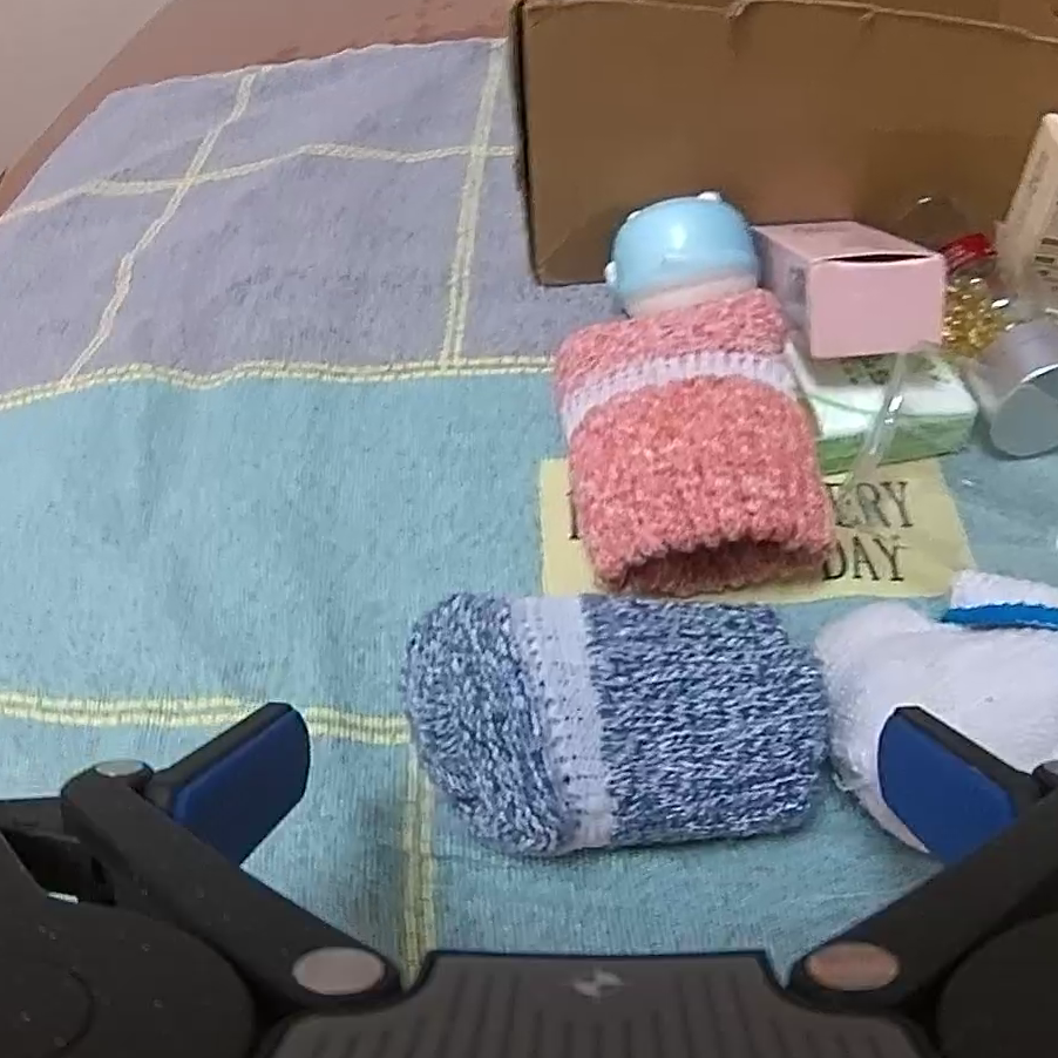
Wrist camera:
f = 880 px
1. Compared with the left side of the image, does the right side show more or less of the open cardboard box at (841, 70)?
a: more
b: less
a: more
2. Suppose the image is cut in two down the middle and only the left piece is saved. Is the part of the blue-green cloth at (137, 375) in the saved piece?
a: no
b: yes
b: yes
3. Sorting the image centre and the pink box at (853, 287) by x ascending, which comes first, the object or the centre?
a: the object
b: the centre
b: the centre
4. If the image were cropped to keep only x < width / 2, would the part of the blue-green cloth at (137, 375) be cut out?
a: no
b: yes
a: no
